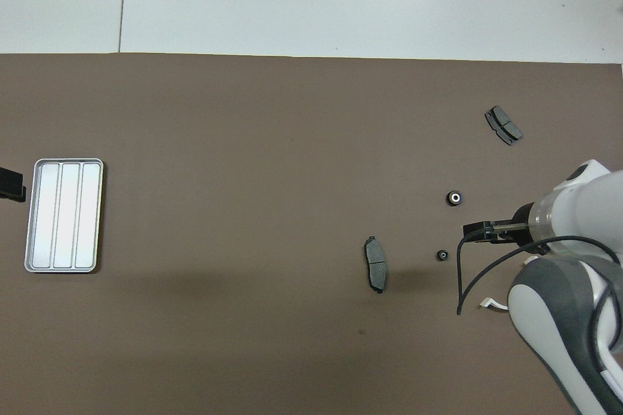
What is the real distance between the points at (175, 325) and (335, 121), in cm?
55.6
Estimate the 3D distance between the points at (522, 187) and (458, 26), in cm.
39.6
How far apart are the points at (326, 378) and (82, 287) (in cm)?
53.6
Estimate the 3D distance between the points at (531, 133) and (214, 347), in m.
0.82
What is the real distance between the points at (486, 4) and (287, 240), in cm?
72.3
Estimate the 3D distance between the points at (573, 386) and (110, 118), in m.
0.92
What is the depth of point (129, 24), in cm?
93.8
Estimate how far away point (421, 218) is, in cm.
88.3
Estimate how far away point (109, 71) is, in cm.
92.3
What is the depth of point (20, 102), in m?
0.92
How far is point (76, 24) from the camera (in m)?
0.94
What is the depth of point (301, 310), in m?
0.85
